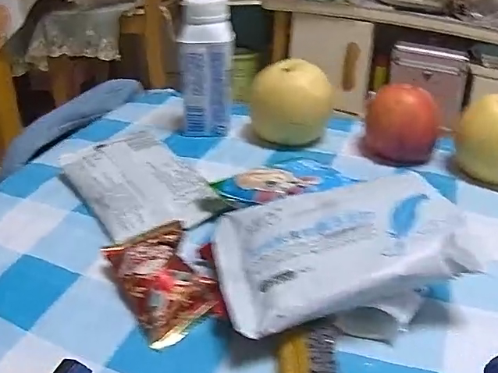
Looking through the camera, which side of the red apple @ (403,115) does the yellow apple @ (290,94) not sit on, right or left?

Right

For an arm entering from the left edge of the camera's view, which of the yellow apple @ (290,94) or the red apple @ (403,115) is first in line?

The yellow apple

